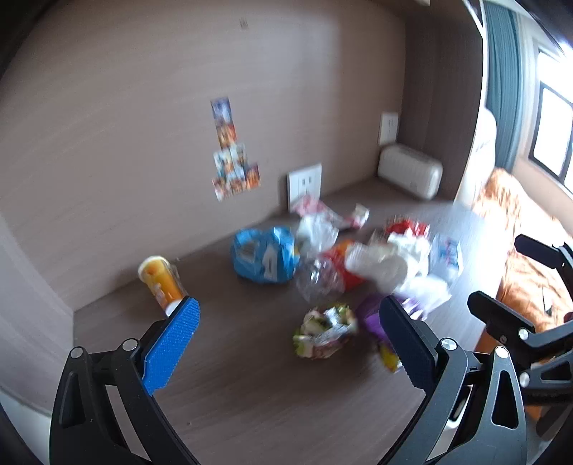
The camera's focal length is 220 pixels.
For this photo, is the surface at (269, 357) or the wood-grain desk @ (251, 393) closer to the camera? Looks like the wood-grain desk @ (251, 393).
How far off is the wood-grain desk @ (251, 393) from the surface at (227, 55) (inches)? ~17.1 in
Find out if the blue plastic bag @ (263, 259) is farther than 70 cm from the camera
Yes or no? No
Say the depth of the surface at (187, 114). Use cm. I'd estimate 24.4 cm.
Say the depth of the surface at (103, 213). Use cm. 23.9 cm or so.
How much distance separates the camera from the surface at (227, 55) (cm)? 22.0 cm.
